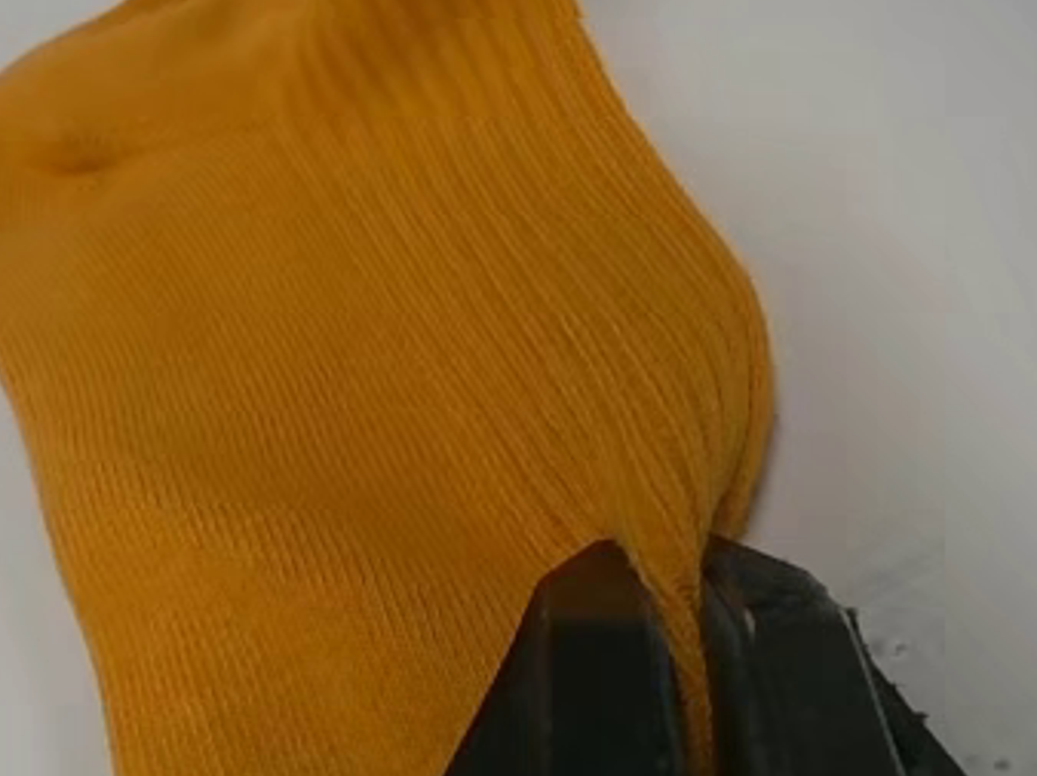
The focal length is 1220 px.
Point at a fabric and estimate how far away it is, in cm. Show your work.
Position in the image: (345, 292)
Endpoints: (60, 556), (766, 345)
Span in pixels = √((766 - 60)² + (556 - 345)²) = 737 px
Physical span ≈ 7.2 cm
Depth = focal length · physical span / span in pixels = 1220 · 7.2 / 737 = 11.9 cm
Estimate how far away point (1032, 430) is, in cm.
10.3
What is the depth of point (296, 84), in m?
0.134
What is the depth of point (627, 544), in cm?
9.5
